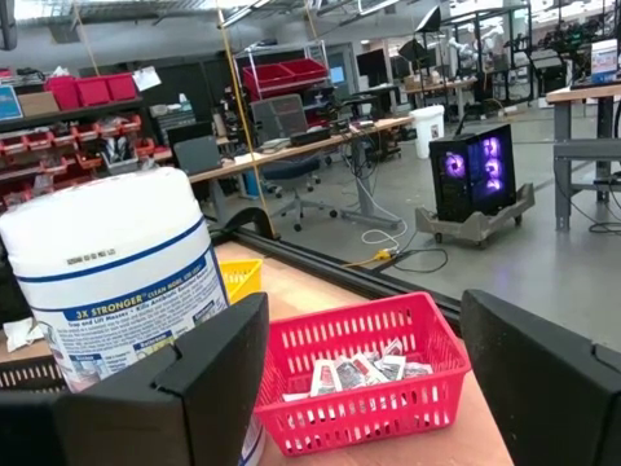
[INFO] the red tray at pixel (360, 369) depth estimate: 0.3 m
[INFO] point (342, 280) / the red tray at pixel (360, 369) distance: 0.2 m
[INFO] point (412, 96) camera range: 4.7 m
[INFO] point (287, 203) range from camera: 3.6 m
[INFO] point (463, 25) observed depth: 4.5 m
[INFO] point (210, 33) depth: 4.5 m
